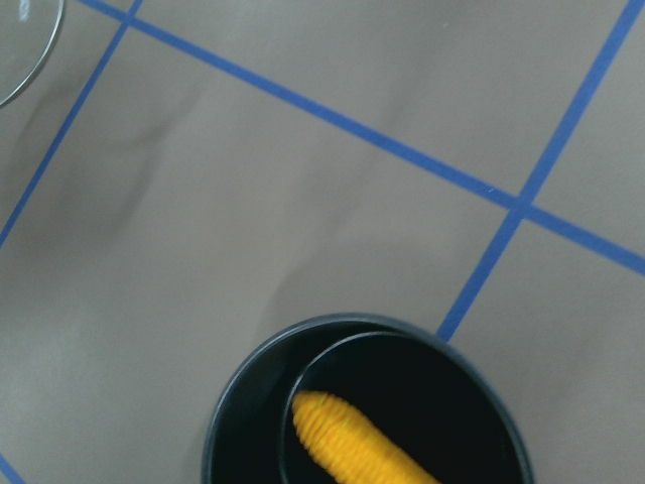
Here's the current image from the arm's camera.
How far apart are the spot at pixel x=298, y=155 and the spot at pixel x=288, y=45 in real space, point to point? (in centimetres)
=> It comes to 9.9 cm.
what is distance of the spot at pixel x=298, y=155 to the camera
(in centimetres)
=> Somewhere near 37.1 cm.
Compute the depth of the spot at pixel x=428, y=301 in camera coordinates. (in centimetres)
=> Close to 32.1 cm.
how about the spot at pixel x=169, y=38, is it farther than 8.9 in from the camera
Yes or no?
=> yes
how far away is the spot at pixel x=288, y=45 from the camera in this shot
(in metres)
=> About 0.391 m from the camera.
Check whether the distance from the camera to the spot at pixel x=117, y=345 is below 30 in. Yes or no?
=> yes
